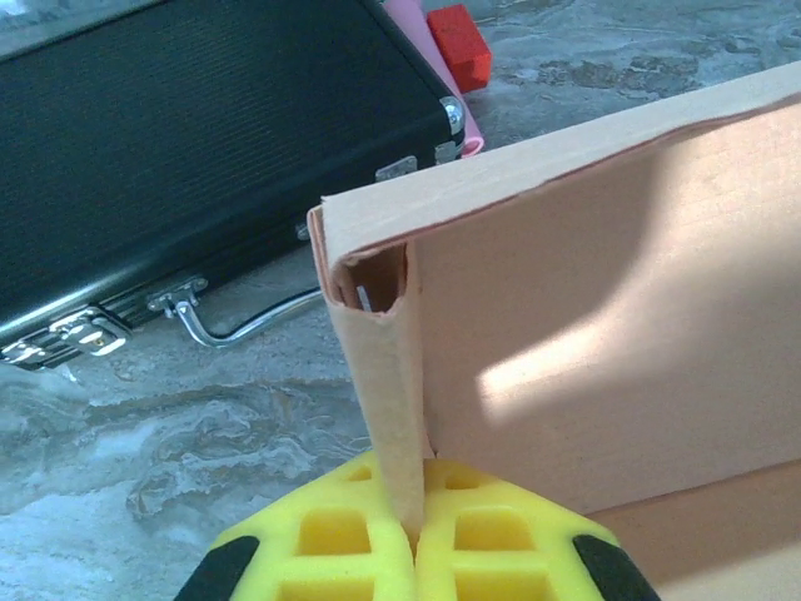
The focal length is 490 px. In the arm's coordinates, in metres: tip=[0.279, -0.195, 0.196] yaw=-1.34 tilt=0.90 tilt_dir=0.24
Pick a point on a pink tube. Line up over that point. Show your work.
Pink tube: pixel (413, 21)
Spot straight below the gripper: (413, 486)
Error right in the picture ≈ -0.002 m
Error up in the picture ≈ 0.332 m
Picture right, in the arm's axes = (cos(yaw), sin(yaw)) = (cos(-1.34), sin(-1.34)) = (0.229, -0.973)
Picture up, in the arm's axes = (-sin(yaw), cos(yaw)) = (0.973, 0.229)
Move = error right * picture right + error up * picture up = -0.002 * (0.229, -0.973) + 0.332 * (0.973, 0.229) = (0.323, 0.078) m
New position = tip + move = (0.279, -0.195) + (0.323, 0.078) = (0.602, -0.117) m
Distance to move = sqrt(0.323^2 + 0.078^2) = 0.332 m
Lined up before moving (within 0.02 m)? 0.332 >= 0.02, so no
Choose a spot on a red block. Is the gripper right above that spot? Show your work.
Red block: pixel (466, 53)
Spot straight below the gripper: (413, 486)
Error right in the picture ≈ 0.035 m
Error up in the picture ≈ 0.304 m
Picture right, in the arm's axes = (cos(yaw), sin(yaw)) = (cos(-1.34), sin(-1.34)) = (0.229, -0.973)
Picture up, in the arm's axes = (-sin(yaw), cos(yaw)) = (0.973, 0.229)
Move = error right * picture right + error up * picture up = 0.035 * (0.229, -0.973) + 0.304 * (0.973, 0.229) = (0.304, 0.036) m
New position = tip + move = (0.279, -0.195) + (0.304, 0.036) = (0.583, -0.159) m
Distance to move = sqrt(0.304^2 + 0.036^2) = 0.306 m
Lined up (within 0.02 m)? 0.306 >= 0.02, so no
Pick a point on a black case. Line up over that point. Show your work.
Black case: pixel (177, 132)
Spot straight below the gripper: (413, 486)
Error right in the picture ≈ -0.141 m
Error up in the picture ≈ 0.206 m
Picture right, in the arm's axes = (cos(yaw), sin(yaw)) = (cos(-1.34), sin(-1.34)) = (0.229, -0.973)
Picture up, in the arm's axes = (-sin(yaw), cos(yaw)) = (0.973, 0.229)
Move = error right * picture right + error up * picture up = -0.141 * (0.229, -0.973) + 0.206 * (0.973, 0.229) = (0.168, 0.184) m
New position = tip + move = (0.279, -0.195) + (0.168, 0.184) = (0.447, -0.011) m
Distance to move = sqrt(0.168^2 + 0.184^2) = 0.249 m
Lined up before moving (within 0.02 m)? 0.249 >= 0.02, so no
